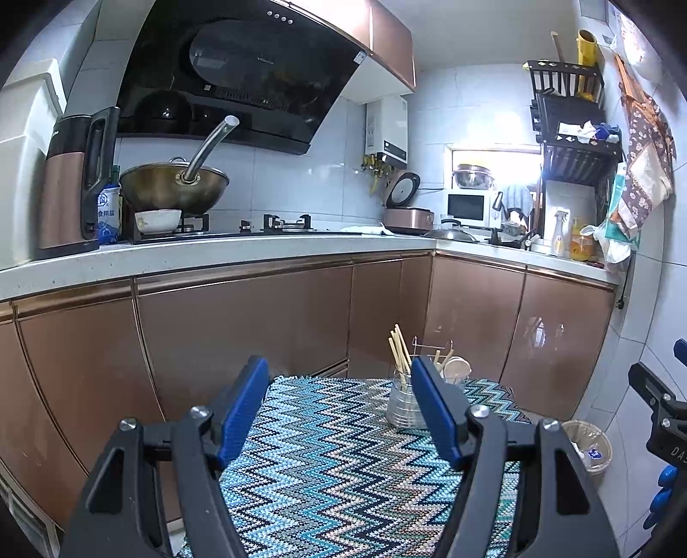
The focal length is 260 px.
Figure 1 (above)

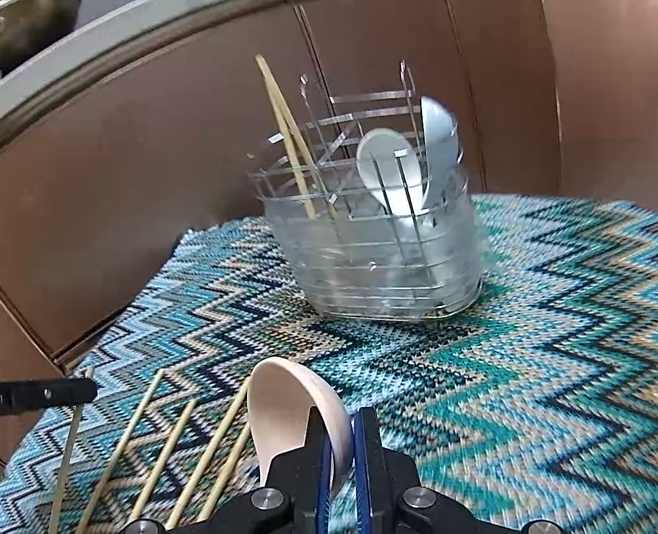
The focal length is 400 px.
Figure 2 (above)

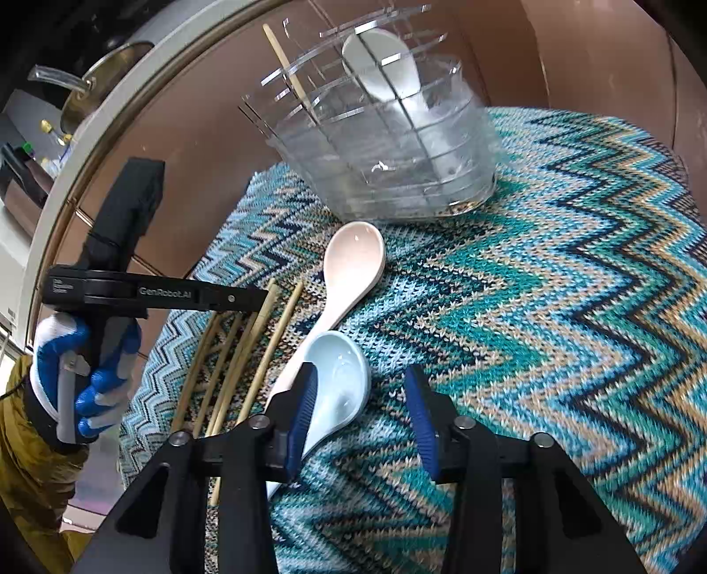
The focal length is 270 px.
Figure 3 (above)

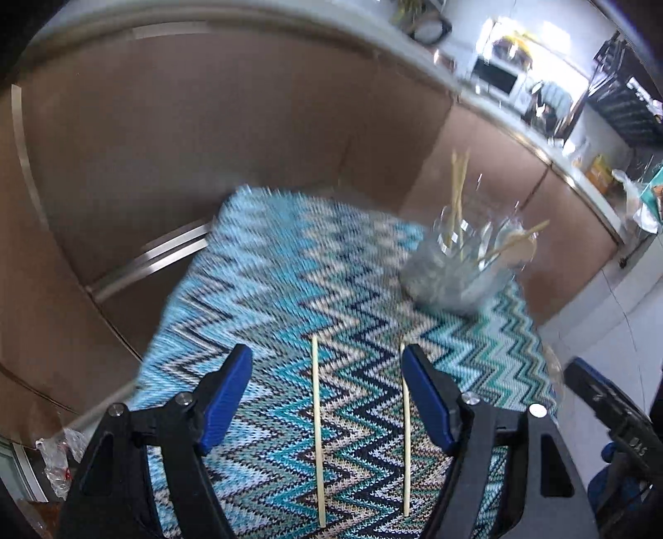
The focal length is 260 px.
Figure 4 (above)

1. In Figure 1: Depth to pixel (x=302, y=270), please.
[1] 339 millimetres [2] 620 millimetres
2
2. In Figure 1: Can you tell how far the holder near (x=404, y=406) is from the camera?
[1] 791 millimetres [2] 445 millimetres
2
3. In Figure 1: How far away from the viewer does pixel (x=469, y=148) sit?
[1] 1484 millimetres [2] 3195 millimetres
1
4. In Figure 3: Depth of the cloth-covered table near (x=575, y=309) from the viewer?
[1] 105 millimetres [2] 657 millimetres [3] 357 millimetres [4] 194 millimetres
1
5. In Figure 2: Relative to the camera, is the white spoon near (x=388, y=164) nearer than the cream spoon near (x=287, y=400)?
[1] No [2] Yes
1
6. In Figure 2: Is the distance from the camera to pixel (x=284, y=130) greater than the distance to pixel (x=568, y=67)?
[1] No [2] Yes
1
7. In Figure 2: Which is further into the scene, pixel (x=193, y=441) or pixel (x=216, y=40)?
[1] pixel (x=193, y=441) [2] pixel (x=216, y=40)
2
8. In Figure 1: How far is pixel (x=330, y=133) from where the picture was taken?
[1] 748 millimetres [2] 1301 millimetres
2
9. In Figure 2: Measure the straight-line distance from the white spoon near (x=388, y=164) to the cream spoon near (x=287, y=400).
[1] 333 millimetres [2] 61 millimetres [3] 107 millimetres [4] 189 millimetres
4
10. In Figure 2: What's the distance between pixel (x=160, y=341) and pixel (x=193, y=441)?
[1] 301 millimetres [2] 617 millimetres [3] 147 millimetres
3
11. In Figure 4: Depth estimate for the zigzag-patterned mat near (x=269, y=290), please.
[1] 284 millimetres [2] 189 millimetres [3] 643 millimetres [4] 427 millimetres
1
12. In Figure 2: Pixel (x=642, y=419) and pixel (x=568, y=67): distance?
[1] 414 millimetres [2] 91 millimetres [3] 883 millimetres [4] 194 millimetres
3
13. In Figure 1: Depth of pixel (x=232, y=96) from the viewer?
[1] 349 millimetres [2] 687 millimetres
2
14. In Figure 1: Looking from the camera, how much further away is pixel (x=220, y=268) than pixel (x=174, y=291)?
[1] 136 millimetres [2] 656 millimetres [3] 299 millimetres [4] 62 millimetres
4
